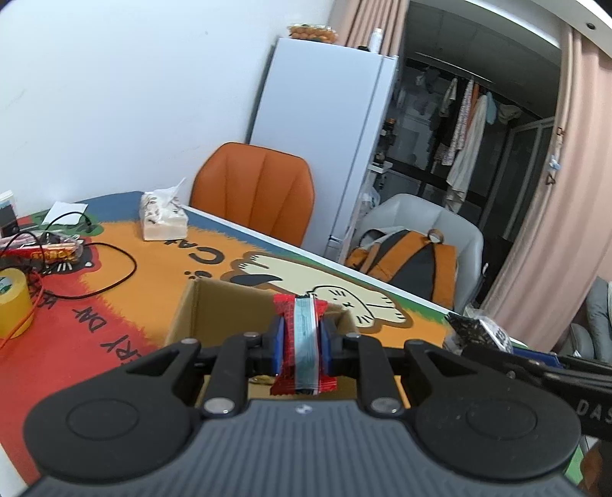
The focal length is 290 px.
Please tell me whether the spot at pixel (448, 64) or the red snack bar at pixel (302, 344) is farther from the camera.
spot at pixel (448, 64)
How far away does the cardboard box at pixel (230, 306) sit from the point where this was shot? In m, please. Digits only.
0.26
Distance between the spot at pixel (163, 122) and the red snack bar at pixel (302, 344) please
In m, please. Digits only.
0.89
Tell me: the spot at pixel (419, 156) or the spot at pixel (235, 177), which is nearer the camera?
spot at pixel (235, 177)
